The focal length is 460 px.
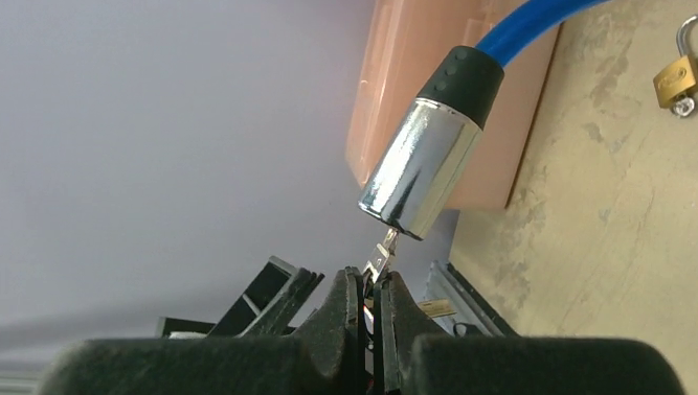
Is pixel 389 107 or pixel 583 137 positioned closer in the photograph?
pixel 583 137

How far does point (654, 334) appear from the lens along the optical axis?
0.36 meters

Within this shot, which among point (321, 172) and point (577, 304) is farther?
point (321, 172)

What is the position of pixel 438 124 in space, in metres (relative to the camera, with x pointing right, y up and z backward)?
(0.027, 0.022, -0.134)

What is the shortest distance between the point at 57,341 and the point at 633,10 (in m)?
0.98

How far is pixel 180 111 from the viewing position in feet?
2.39

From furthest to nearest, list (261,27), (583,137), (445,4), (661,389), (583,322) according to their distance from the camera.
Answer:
(261,27) → (445,4) → (583,137) → (583,322) → (661,389)

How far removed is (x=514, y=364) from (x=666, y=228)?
0.42 meters

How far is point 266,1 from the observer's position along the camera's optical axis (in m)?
0.70

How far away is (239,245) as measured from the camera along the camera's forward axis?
0.80m

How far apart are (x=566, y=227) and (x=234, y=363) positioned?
0.52m

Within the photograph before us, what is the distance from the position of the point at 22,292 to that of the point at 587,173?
2.865ft

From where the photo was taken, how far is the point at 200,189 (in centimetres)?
76.6

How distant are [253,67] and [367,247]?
1.198ft

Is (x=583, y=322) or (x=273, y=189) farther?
(x=273, y=189)

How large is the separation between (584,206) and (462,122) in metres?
0.40

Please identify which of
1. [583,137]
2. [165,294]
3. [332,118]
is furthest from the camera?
[165,294]

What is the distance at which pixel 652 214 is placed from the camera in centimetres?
38.0

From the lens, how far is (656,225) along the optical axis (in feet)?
1.23

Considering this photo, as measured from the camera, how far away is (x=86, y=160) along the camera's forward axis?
73.5cm

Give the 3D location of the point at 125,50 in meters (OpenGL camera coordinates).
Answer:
(-0.337, 0.222, -0.696)

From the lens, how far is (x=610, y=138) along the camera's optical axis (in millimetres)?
443

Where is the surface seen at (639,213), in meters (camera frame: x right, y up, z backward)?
(0.264, -0.015, -0.394)
